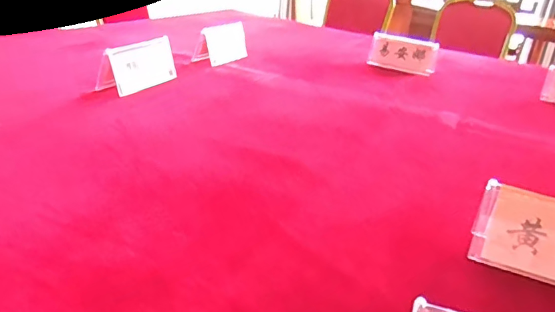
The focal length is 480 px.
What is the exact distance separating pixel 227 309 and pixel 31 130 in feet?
1.97

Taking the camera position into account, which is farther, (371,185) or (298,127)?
(298,127)

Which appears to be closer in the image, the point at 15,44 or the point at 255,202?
the point at 255,202

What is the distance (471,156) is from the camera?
94.5cm

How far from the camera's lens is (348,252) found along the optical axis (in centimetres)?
60.8

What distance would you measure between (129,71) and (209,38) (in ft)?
1.22

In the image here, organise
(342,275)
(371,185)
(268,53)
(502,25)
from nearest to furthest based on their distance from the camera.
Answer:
(342,275), (371,185), (268,53), (502,25)

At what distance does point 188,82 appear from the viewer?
3.909 ft

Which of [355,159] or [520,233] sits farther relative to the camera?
[355,159]

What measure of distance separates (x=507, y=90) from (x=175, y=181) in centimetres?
126.8

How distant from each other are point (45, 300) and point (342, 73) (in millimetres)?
1239

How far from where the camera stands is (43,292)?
484 mm

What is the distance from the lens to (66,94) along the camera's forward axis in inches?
41.71

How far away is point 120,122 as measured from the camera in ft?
3.06

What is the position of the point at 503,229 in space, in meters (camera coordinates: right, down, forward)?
(0.284, 0.093, 0.601)

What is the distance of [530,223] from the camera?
1.935 feet

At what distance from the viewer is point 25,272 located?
509 millimetres

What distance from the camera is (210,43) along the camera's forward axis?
4.546 ft

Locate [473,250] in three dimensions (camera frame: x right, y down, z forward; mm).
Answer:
(255, 123, 621)

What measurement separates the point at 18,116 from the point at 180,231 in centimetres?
54.5

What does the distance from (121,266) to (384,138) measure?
0.64 meters

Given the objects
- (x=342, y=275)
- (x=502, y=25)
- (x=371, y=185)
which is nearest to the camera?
(x=342, y=275)

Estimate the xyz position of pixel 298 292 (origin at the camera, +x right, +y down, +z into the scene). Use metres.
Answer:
(0.023, 0.149, 0.522)
